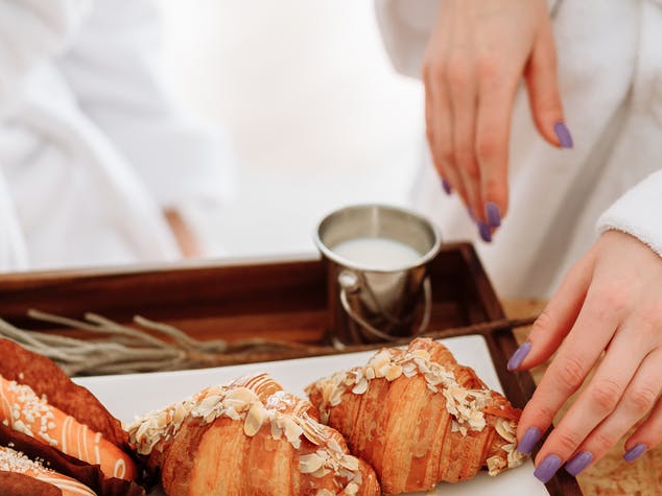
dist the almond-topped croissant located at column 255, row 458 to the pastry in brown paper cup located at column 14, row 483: 128 mm
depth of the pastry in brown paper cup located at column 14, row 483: 907 mm
